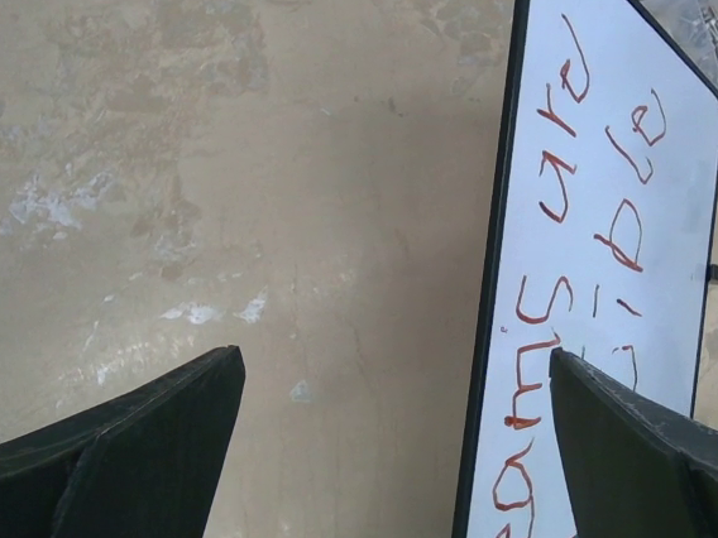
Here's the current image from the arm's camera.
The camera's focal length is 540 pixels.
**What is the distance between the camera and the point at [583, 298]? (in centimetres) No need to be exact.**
Approximately 29 centimetres.

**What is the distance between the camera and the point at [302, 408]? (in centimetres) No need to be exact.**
Approximately 40 centimetres.

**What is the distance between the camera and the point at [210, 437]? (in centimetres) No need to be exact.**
Approximately 13 centimetres.

